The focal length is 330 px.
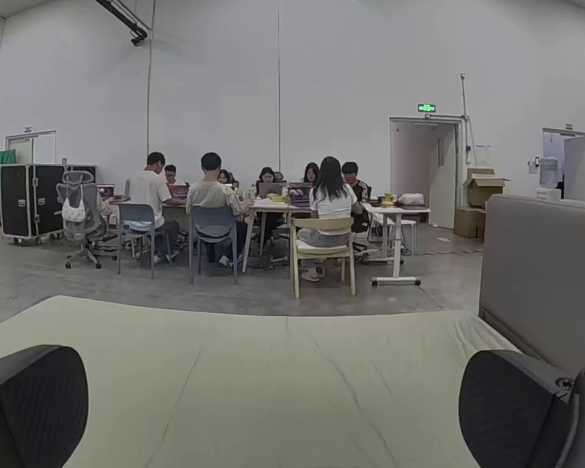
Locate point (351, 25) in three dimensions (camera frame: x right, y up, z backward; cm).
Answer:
(117.9, 392.4, -546.7)

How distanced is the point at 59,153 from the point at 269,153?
4.670 metres

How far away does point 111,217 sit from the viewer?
3.960m

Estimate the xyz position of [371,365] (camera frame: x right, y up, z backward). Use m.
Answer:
(0.252, -0.422, -1.007)

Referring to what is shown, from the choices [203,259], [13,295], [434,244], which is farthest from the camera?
[434,244]

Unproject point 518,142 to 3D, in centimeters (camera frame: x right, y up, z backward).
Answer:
(476.1, 175.6, -579.6)

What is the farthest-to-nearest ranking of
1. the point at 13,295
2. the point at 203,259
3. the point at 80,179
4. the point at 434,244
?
1. the point at 434,244
2. the point at 203,259
3. the point at 80,179
4. the point at 13,295

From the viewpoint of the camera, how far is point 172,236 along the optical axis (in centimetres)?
395.4

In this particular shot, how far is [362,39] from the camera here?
551.6 centimetres

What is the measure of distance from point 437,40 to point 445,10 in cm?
76.3

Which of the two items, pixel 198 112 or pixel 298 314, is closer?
pixel 298 314

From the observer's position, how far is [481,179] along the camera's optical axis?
5.436 metres

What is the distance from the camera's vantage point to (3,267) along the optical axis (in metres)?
3.173

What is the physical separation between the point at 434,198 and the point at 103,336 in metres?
6.883

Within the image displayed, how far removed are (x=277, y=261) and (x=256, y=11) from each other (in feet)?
15.693

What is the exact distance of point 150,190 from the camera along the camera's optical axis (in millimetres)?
3333

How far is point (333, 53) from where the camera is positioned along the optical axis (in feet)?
18.304

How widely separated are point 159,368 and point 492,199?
1.379 metres

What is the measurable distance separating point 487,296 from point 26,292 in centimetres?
366.3

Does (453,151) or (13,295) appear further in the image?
(453,151)

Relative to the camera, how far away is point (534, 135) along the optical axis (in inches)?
226.91

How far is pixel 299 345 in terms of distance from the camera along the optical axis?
1.150 meters

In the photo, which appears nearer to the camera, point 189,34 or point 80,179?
point 80,179
